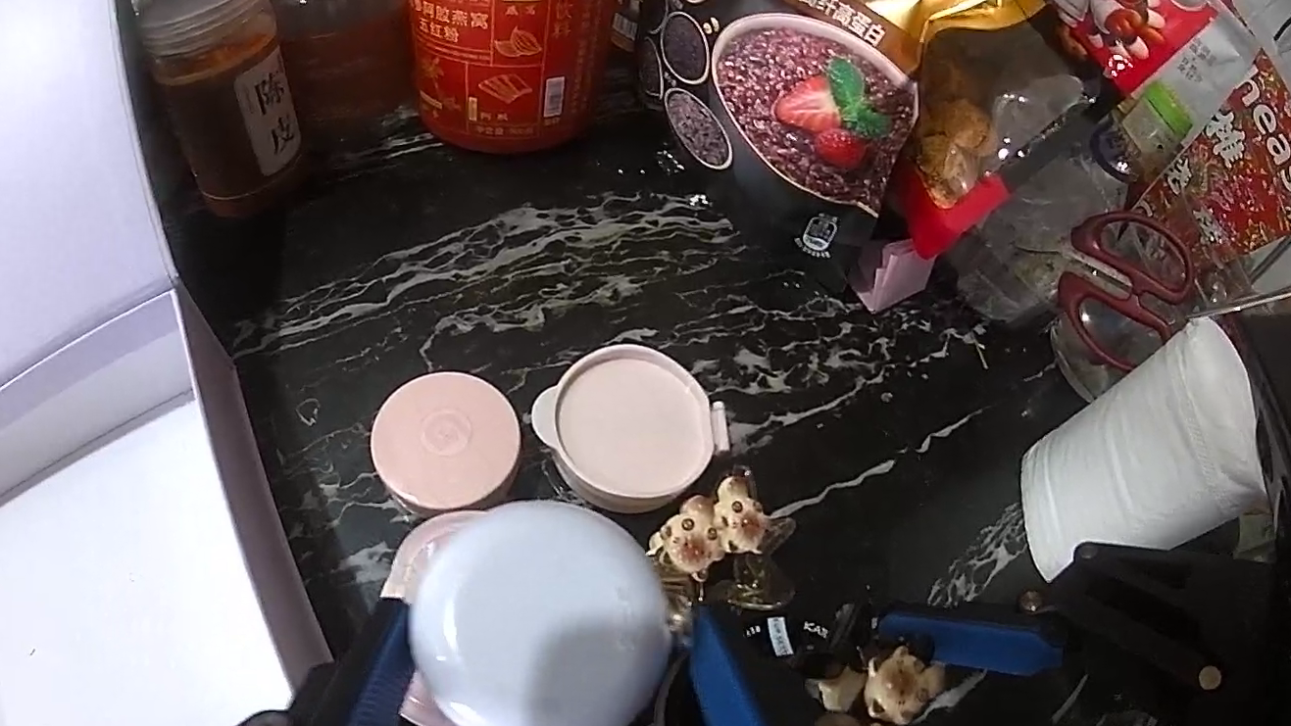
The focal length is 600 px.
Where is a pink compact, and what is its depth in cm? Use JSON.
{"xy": [446, 436], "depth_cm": 19.8}
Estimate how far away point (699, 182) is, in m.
0.290
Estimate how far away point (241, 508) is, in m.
0.157
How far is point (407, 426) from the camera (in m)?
0.198
